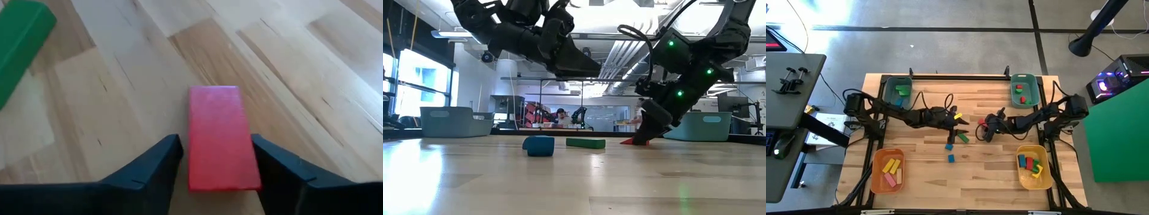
The camera is separated from the red block @ column 221, row 138 by 8.3 cm.
From the viewpoint of this photo, the point at column 13, row 63 is 11.4 cm away.
The range from the camera to the point at column 140, row 91 is 11.5 cm.
The distance from the camera to the point at column 116, row 70 is 12.0 cm.
The segment joining the red block @ column 221, row 138 and the point at column 96, row 10 has a length of 12.4 cm.
The camera's distance to the point at column 143, row 105 comes out to 11.2 cm.
The image puts the point at column 96, row 10 at a depth of 13.8 cm.
The depth at the point at column 177, row 13 is 13.8 cm.
